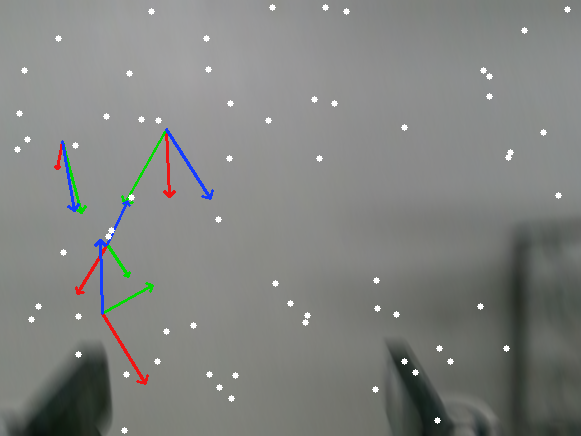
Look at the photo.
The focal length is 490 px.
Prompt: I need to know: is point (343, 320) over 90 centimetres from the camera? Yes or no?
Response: no

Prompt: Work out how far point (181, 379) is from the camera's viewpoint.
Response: 54.4 centimetres

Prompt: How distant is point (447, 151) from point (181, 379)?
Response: 37.4 centimetres

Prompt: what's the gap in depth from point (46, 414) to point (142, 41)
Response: 35.0 centimetres

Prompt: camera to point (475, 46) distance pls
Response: 44.3 centimetres

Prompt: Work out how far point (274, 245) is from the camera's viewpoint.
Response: 50.1 centimetres

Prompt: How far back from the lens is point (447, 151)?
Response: 46.6 centimetres

